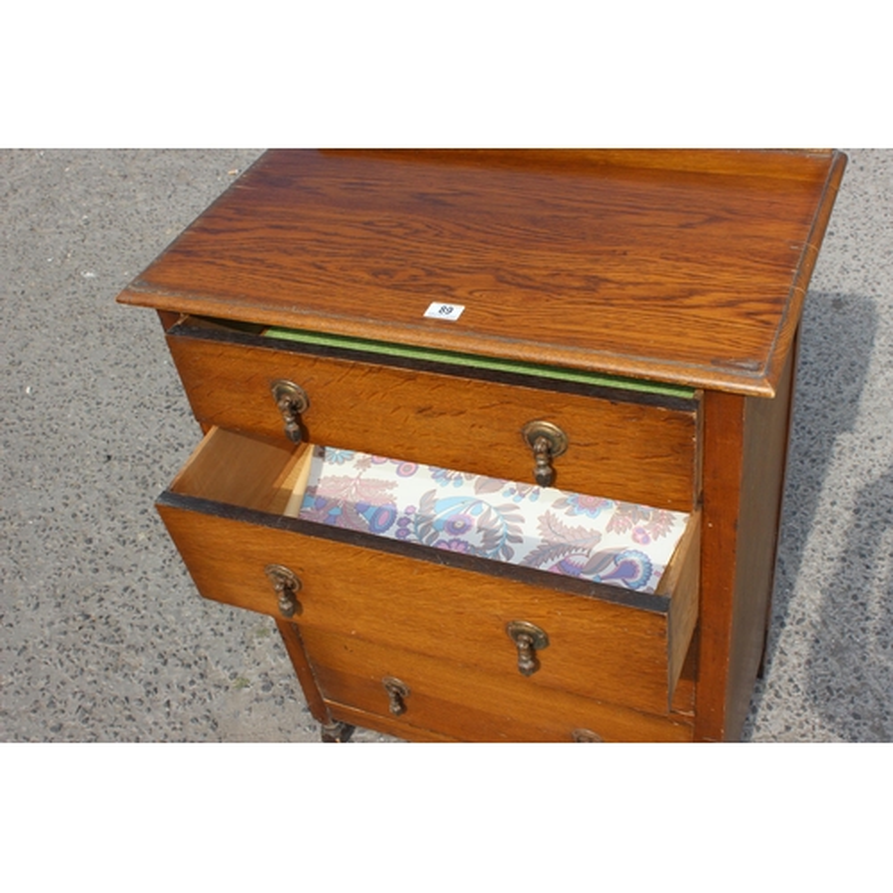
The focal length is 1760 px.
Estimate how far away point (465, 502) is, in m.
2.40
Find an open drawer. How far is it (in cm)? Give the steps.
Location: (420, 584)
Endpoints: (158, 504), (683, 659)
Size in the image = √((683 − 158)² + (659 − 504)²) = 547 px
Physical size ≈ 66.4 cm
Distance = focal length × physical size ÷ size in the image = 1760 × 66.4 ÷ 547 = 213.6 cm
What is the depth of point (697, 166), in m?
2.24
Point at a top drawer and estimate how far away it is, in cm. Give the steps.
Location: (447, 415)
Endpoints: (175, 361), (693, 458)
Size in the image = √((693 − 175)² + (458 − 361)²) = 527 px
Physical size ≈ 62.2 cm
Distance = focal length × physical size ÷ size in the image = 1760 × 62.2 ÷ 527 = 207.7 cm
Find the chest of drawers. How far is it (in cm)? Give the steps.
Location: (500, 392)
Endpoints: (190, 397), (784, 450)
Size in the image = √((784 − 190)² + (450 − 397)²) = 596 px
Physical size ≈ 72.4 cm
Distance = focal length × physical size ÷ size in the image = 1760 × 72.4 ÷ 596 = 213.8 cm
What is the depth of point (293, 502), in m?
2.46
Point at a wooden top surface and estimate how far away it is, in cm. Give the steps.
Location: (522, 252)
Endpoints: (136, 279), (811, 263)
Size in the image = √((811 − 136)² + (279 − 263)²) = 675 px
Physical size ≈ 82.0 cm
Distance = focal length × physical size ÷ size in the image = 1760 × 82.0 ÷ 675 = 213.8 cm
